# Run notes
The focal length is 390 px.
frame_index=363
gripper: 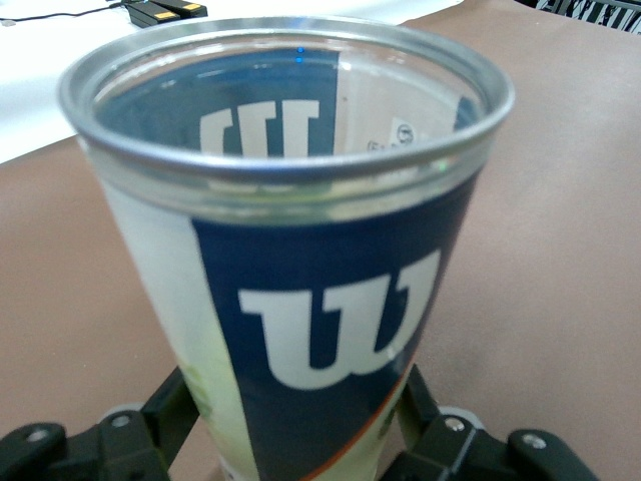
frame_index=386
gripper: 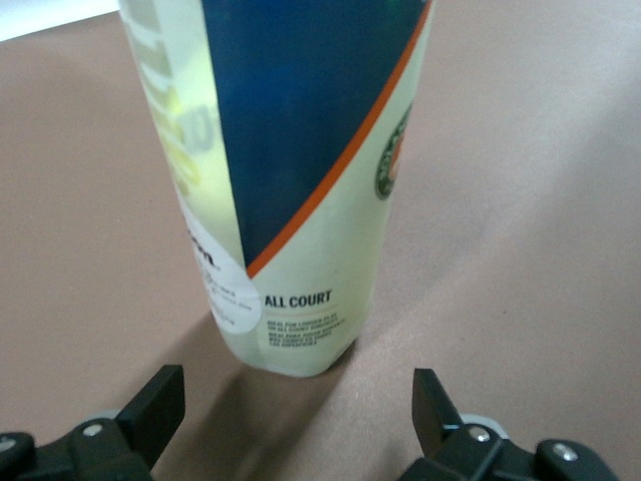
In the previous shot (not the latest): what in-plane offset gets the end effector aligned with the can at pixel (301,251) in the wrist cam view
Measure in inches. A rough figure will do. 0 in to the right, 3 in up
